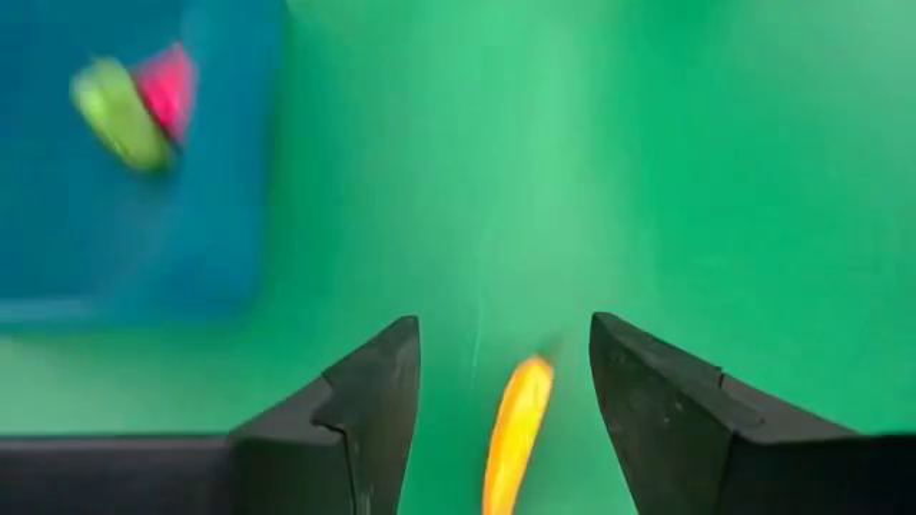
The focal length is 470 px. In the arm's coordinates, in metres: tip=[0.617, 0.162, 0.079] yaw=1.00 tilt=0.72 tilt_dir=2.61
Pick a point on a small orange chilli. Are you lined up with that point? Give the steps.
Small orange chilli: at (518, 428)
Where the gripper would land if lowered straight down: (489, 369)
Gap right in the picture ≈ 0.009 m
Gap up in the picture ≈ -0.020 m
Picture right, in the arm's axes = (cos(yaw), sin(yaw)) = (cos(1.00), sin(1.00)) = (0.540, 0.841)
Picture up, in the arm's axes = (-sin(yaw), cos(yaw)) = (-0.841, 0.540)
Move = gap right · picture right + gap up · picture up = 0.009 · (0.540, 0.841) + (-0.020) · (-0.841, 0.540) = (0.022, -0.003) m
Goal = tip + move = (0.617, 0.162) + (0.022, -0.003) = (0.639, 0.159) m
Distance to move = √(0.022² + (-0.003)²) = 0.022 m
Lined up (within 0.02 m)? 0.022 ≥ 0.02, so no
